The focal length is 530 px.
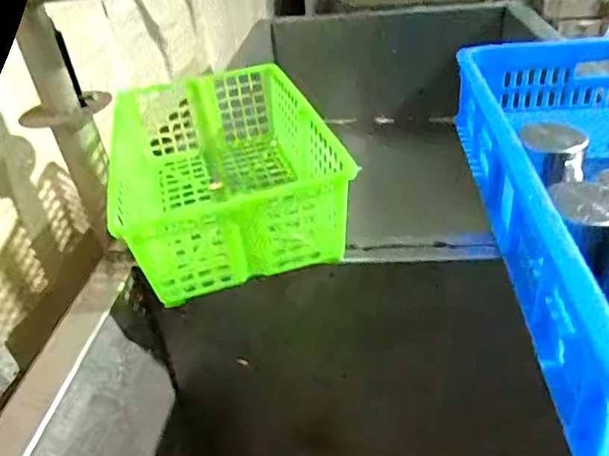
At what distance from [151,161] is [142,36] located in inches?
18.76

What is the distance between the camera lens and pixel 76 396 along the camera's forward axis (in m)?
0.436

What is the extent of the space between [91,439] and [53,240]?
0.397m

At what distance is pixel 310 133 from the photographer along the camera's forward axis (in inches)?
22.64

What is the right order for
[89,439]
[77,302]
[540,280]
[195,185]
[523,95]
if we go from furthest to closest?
[523,95]
[195,185]
[77,302]
[89,439]
[540,280]

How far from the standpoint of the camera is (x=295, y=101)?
63.4 cm

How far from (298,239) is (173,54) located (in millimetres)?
909

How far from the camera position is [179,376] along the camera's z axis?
29.61 inches

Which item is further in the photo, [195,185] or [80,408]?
[195,185]

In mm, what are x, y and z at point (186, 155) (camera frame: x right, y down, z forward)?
(-163, -100, 735)

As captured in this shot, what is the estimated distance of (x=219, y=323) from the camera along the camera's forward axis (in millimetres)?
717

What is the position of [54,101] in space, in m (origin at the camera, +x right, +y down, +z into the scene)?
(-0.272, -0.137, 0.578)

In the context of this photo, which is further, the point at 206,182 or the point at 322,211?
the point at 206,182

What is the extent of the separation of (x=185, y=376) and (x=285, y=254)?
355 mm

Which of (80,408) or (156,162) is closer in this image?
(80,408)

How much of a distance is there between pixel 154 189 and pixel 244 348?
251mm

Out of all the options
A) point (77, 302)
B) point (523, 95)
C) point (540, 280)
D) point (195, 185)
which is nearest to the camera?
point (540, 280)

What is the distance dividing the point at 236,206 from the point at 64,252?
1.501 feet

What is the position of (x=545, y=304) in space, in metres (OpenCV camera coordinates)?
(0.180, 0.057, 0.398)

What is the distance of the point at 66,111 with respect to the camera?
1.935 feet

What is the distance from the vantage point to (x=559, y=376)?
14.48 inches

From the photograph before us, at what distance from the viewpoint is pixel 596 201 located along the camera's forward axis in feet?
1.394

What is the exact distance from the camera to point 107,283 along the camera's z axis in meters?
0.531
